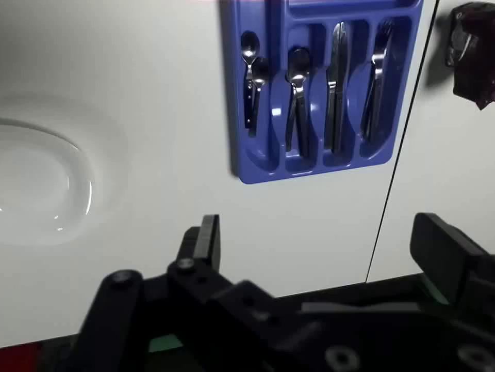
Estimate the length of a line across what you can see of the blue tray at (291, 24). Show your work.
Physical span ≈ 25.0 cm
Opposite edges: (234, 91), (403, 91)
Apparent span = 403 - 234 = 169 px
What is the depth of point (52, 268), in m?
0.670
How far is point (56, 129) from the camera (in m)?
0.542
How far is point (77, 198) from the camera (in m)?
0.602
